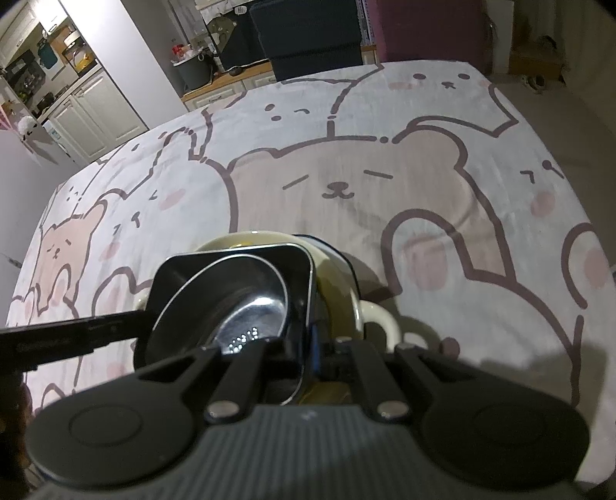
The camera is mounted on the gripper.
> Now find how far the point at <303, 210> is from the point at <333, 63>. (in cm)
98.5 cm.
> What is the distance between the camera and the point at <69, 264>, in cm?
42.3 cm.
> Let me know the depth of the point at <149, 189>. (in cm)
43.7 cm.
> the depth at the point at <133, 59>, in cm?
141.0 cm.
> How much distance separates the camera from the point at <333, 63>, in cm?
95.8 cm.
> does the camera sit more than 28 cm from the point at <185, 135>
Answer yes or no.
Yes.
